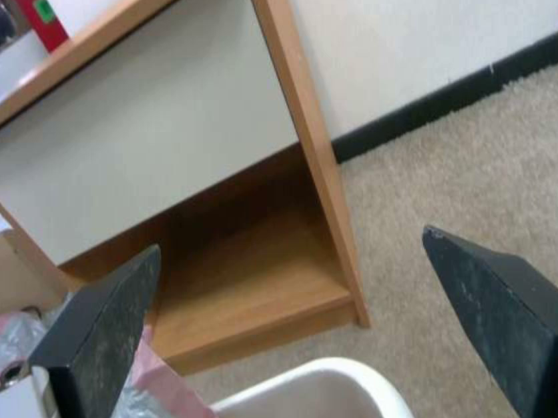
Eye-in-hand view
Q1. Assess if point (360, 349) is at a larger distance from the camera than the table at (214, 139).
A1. Yes

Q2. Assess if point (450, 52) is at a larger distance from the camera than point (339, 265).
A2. Yes

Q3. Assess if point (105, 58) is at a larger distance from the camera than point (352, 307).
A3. No

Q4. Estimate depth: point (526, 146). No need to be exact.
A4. From the lens, point (526, 146) is about 61 cm away.

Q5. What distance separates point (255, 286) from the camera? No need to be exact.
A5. From where the picture was taken, point (255, 286) is about 58 cm away.

